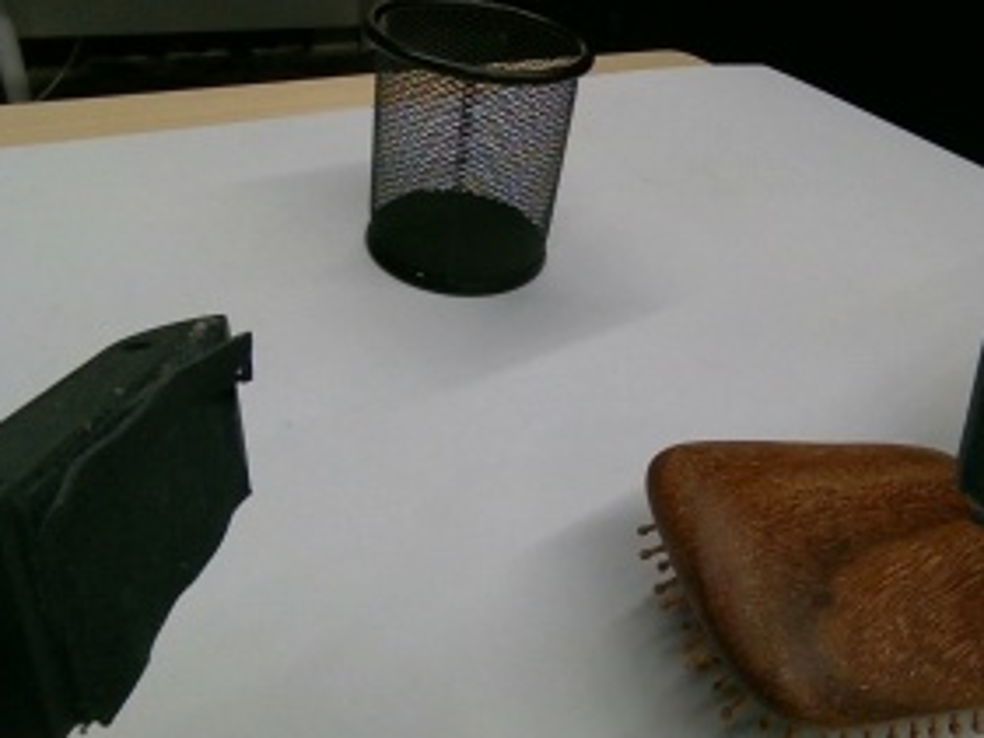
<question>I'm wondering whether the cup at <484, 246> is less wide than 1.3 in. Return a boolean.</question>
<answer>False</answer>
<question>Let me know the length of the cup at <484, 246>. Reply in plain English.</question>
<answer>My estimate is 5.0 in.</answer>
